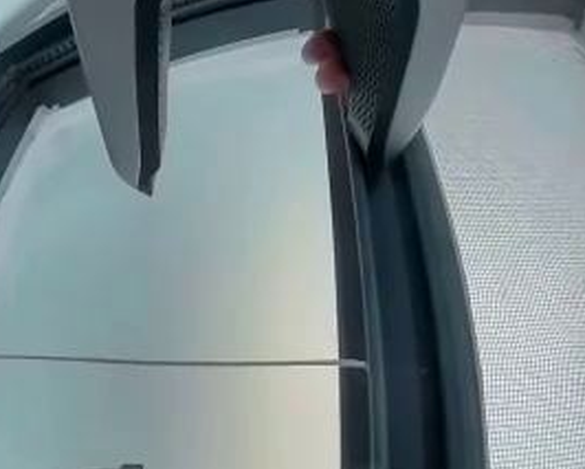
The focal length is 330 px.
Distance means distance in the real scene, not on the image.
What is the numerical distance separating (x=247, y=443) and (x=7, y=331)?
254 millimetres

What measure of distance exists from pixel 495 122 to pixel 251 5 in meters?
0.289

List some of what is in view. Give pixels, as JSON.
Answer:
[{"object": "thin pull cord", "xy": [124, 362]}]

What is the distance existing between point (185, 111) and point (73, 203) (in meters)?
0.156

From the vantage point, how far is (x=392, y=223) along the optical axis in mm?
134

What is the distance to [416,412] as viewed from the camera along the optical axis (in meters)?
0.099

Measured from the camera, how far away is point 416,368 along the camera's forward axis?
10.6 cm

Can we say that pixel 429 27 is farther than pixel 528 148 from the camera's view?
No

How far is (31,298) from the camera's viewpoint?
0.827 ft

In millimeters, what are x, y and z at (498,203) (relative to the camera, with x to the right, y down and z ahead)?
(149, -27, 229)

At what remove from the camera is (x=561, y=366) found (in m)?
0.160

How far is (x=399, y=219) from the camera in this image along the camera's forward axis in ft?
0.442

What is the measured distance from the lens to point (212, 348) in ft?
0.657

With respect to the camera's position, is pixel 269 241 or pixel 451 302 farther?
pixel 269 241

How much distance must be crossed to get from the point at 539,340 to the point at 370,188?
5.64 inches

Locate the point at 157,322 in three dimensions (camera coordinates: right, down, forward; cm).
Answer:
(-9.6, 6.0, 21.7)

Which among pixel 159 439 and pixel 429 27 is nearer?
pixel 429 27

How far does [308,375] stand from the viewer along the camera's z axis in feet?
0.597
